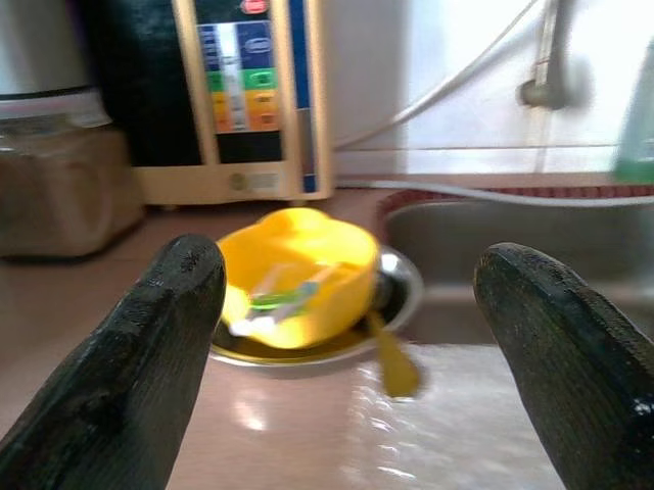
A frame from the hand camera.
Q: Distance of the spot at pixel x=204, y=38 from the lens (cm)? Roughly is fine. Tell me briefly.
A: The spot at pixel x=204, y=38 sits 38 centimeters from the camera.
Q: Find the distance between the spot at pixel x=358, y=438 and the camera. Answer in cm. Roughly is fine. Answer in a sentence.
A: The distance between the camera and the spot at pixel x=358, y=438 comes out to 19 centimeters.
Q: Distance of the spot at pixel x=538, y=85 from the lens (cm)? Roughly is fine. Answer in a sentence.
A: In camera coordinates, the spot at pixel x=538, y=85 has a depth of 53 centimeters.
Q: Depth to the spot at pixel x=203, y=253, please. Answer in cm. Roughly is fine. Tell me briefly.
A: The depth of the spot at pixel x=203, y=253 is 9 centimeters.
